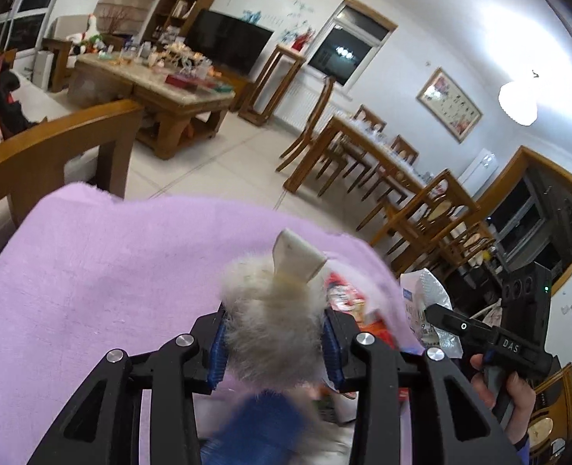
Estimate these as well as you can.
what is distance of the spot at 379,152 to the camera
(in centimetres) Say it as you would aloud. One hundred seventy-eight centimetres.
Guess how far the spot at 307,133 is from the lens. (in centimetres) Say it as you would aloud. Two hundred twelve centimetres.
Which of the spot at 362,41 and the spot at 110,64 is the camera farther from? The spot at 362,41.
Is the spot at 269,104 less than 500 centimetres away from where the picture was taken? Yes.
